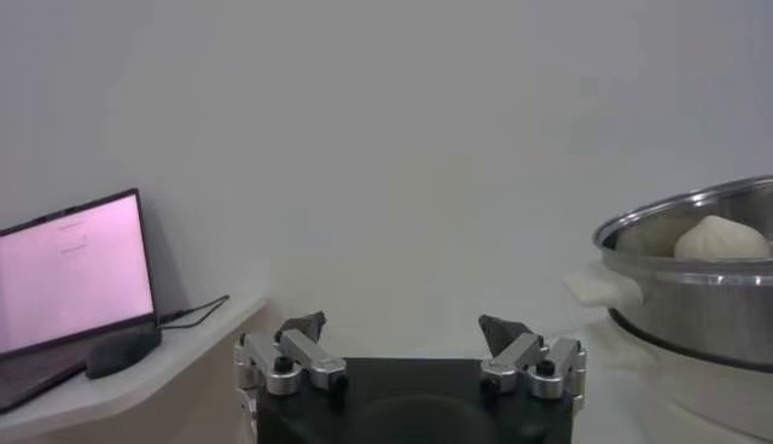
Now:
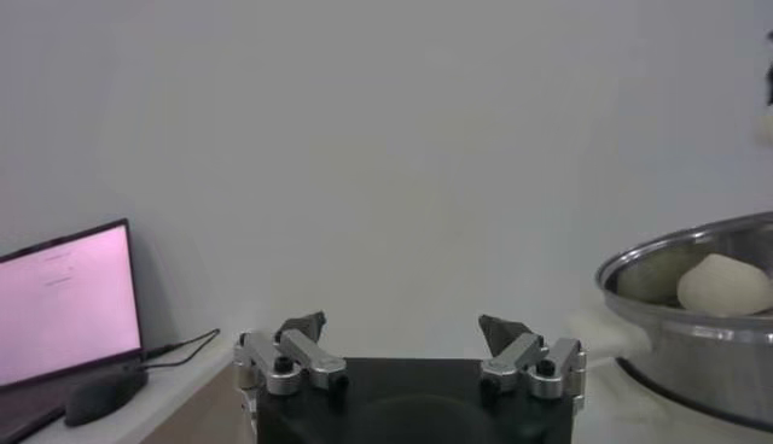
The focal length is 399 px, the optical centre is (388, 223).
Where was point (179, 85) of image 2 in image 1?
[184, 54]
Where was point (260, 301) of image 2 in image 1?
[268, 268]
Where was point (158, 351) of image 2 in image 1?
[171, 316]
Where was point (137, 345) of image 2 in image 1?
[150, 310]
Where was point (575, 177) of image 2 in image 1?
[579, 146]
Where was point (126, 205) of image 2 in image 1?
[135, 175]
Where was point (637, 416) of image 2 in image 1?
[629, 365]
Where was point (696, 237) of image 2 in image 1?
[695, 200]
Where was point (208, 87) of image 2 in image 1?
[213, 56]
